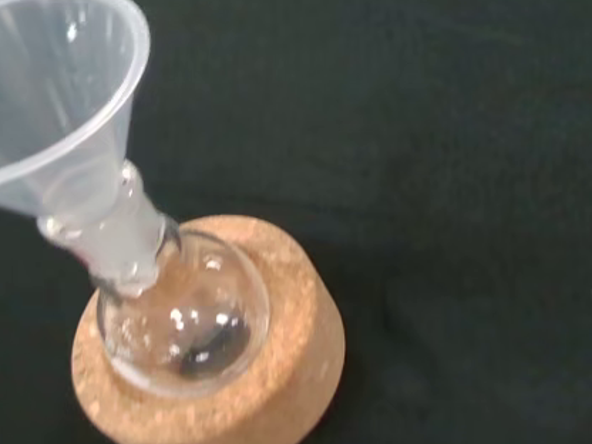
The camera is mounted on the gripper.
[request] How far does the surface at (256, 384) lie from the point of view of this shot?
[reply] Approximately 24.4 cm.
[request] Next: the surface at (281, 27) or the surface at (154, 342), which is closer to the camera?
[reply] The surface at (154, 342).
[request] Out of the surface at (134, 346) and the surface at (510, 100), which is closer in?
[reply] The surface at (134, 346).
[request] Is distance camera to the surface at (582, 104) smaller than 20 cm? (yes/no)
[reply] No.
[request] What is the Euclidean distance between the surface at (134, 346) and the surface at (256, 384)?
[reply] Approximately 3.6 cm.
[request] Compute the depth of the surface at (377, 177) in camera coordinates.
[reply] Approximately 31.4 cm.
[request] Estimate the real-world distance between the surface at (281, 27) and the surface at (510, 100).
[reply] Approximately 11.8 cm.
